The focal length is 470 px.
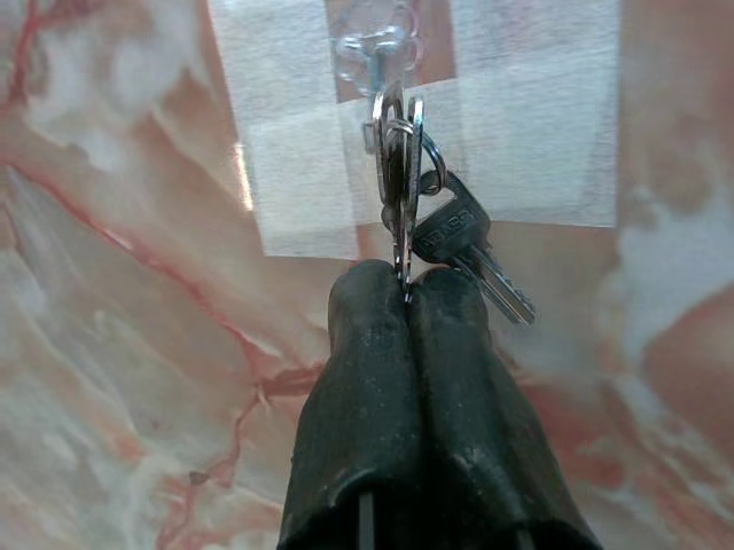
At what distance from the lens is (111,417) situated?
22.4 cm

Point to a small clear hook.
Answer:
(373, 60)

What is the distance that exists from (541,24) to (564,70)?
11mm

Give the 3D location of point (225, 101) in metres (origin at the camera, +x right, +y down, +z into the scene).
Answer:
(-0.041, -0.048, 0.132)

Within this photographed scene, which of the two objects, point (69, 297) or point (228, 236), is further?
point (69, 297)

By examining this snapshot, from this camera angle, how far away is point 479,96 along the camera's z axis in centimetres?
10.8

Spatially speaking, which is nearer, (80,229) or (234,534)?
(80,229)

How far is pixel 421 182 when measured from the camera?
0.365 ft

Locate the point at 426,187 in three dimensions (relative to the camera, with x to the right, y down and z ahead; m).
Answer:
(0.014, -0.020, 0.112)

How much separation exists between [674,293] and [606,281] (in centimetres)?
1.6

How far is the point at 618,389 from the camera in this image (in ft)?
0.414

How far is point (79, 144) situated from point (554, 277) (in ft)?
0.519

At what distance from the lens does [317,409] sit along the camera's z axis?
65 millimetres

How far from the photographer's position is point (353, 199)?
13.0cm

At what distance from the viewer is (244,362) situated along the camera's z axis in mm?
175

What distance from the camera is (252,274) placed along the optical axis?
15.5 cm

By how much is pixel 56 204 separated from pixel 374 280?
14.4 centimetres

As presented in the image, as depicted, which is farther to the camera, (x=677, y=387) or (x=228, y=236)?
(x=228, y=236)
